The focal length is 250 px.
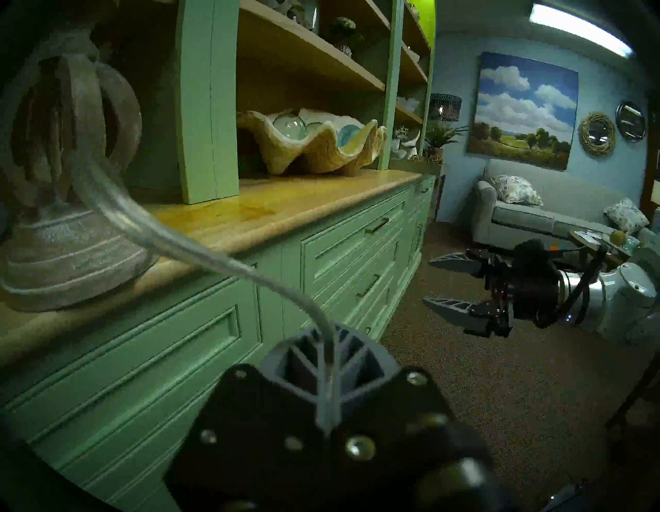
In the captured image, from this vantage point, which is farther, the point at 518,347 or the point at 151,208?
the point at 518,347

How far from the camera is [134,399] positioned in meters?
0.209

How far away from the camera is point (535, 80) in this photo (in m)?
2.168

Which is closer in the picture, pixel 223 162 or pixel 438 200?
pixel 223 162

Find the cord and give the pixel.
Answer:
(326,361)

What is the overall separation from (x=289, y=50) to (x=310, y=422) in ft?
2.559

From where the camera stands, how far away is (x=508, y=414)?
2.744 feet

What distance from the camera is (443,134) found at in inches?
98.02

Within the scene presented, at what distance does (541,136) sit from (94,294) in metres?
3.638

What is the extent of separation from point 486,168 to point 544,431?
281.6cm

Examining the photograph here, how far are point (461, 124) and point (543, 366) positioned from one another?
109.49 inches

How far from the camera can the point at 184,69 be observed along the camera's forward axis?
0.939 ft

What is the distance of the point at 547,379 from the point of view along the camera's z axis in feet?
3.186

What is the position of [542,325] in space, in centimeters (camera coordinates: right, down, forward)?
(25.7, 8.2, 26.6)

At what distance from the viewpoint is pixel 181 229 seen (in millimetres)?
268

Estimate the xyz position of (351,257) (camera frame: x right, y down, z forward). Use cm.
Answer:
(5.8, 0.2, 64.1)

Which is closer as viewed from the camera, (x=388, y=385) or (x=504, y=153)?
(x=388, y=385)

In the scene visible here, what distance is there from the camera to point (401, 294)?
152.3 centimetres
